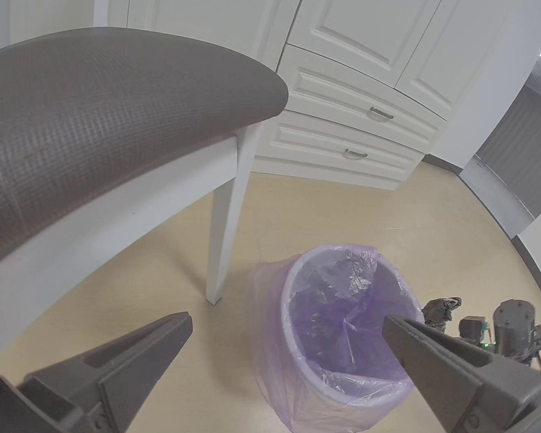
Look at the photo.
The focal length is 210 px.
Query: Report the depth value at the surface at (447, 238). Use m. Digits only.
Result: 0.886
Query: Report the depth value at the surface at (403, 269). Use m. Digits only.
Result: 0.658
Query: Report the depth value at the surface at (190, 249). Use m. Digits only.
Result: 0.510
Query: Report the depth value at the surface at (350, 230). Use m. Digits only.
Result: 0.714
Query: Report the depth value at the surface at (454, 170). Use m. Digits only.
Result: 1.785
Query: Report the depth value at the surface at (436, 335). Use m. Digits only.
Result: 0.057
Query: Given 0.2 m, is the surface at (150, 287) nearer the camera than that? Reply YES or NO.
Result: NO.
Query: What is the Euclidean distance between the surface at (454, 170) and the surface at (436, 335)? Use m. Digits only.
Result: 2.650
